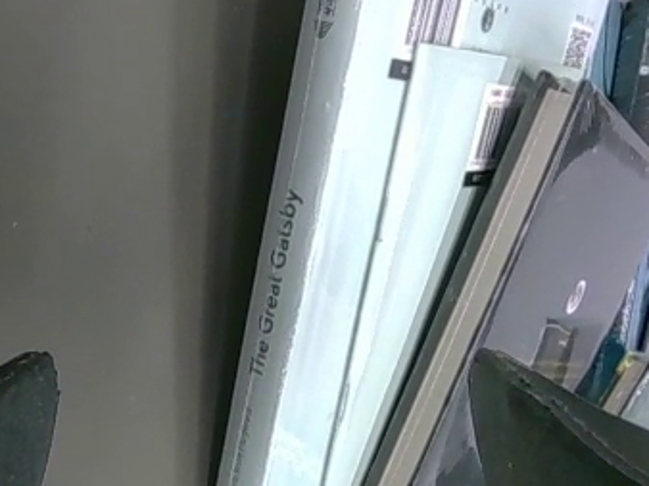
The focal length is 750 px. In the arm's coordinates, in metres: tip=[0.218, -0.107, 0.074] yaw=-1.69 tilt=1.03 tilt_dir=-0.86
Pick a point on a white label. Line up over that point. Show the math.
White label: at (496, 102)
Where the gripper would land: (75, 317)
Offset right in the image ≈ 0.126 m
Offset up in the image ≈ 0.055 m
Image right, in the arm's axes = (cos(yaw), sin(yaw)) = (cos(-1.69), sin(-1.69)) = (-0.119, -0.993)
Image up, in the arm's axes = (-sin(yaw), cos(yaw)) = (0.993, -0.119)
Move = offset right × image right + offset up × image up = 0.126 × (-0.119, -0.993) + 0.055 × (0.993, -0.119) = (0.040, -0.132) m
Goal = tip + move = (0.218, -0.107) + (0.040, -0.132) = (0.258, -0.239) m
Length of the move = √(0.040² + (-0.132)²) = 0.138 m
Lined up before moving (within 0.02 m)? 0.138 ≥ 0.02, so no
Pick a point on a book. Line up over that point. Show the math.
Book: at (534, 294)
Where the gripper would land: (75, 317)
Offset right in the image ≈ 0.150 m
Offset up in the image ≈ -0.010 m, after correcting for the viewing angle (in raw pixels, the point is above the landing spot)
Image right, in the arm's axes = (cos(yaw), sin(yaw)) = (cos(-1.69), sin(-1.69)) = (-0.119, -0.993)
Image up, in the arm's axes = (-sin(yaw), cos(yaw)) = (0.993, -0.119)
Move = offset right × image right + offset up × image up = 0.150 × (-0.119, -0.993) + (-0.010) × (0.993, -0.119) = (-0.028, -0.148) m
Goal = tip + move = (0.218, -0.107) + (-0.028, -0.148) = (0.190, -0.255) m
Length of the move = √((-0.028)² + (-0.148)²) = 0.151 m
Lined up before moving (within 0.02 m)? 0.151 ≥ 0.02, so no
